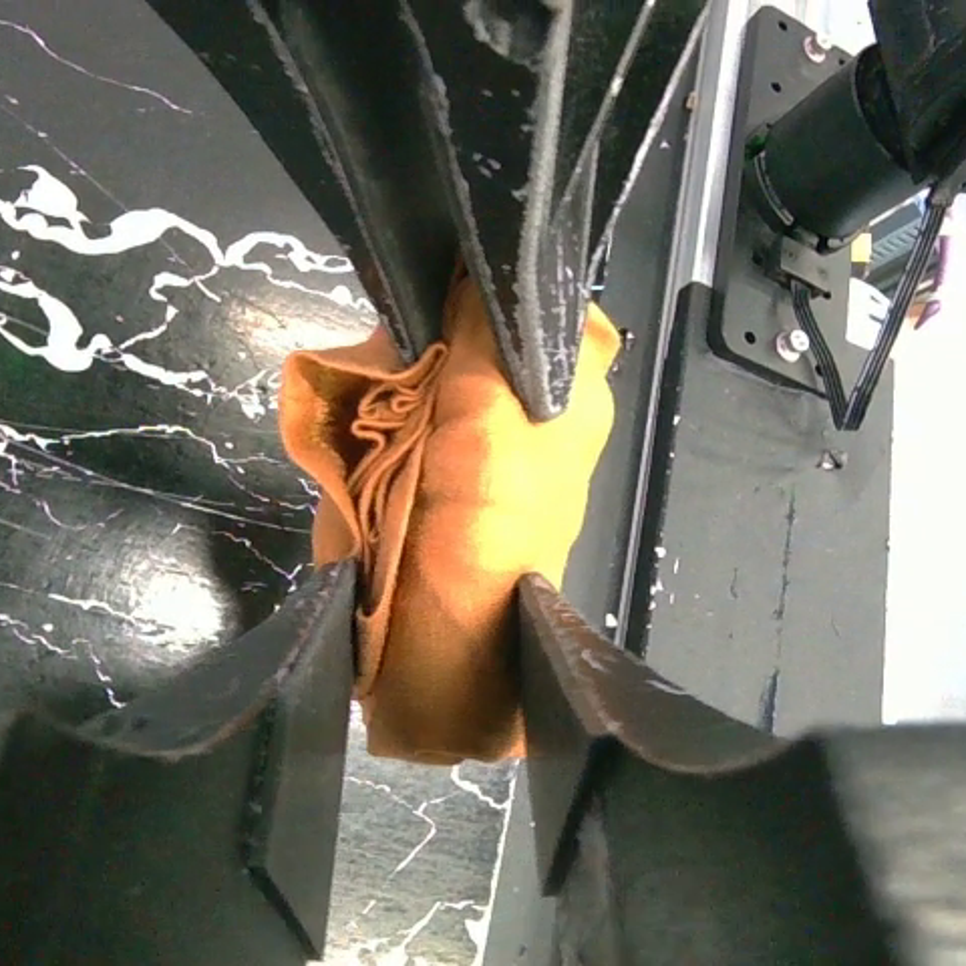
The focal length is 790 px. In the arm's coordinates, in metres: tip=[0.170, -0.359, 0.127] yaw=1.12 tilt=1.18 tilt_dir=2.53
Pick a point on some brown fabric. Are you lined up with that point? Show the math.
Brown fabric: at (453, 494)
Where the gripper would land if lowered vertically: (439, 592)
Gap right in the picture: about -0.004 m
Gap up in the picture: about 0.013 m
Picture right, in the arm's axes = (cos(yaw), sin(yaw)) = (cos(1.12), sin(1.12)) = (0.436, 0.900)
Picture up, in the arm's axes = (-sin(yaw), cos(yaw)) = (-0.900, 0.436)
Move = gap right * picture right + gap up * picture up = -0.004 * (0.436, 0.900) + 0.013 * (-0.900, 0.436) = (-0.013, 0.002) m
Target = tip + move = (0.170, -0.359) + (-0.013, 0.002) = (0.157, -0.357) m
Length of the move = sqrt((-0.013)^2 + 0.002^2) = 0.013 m
Lined up (within 0.02 m)? 0.013 < 0.02, so yes
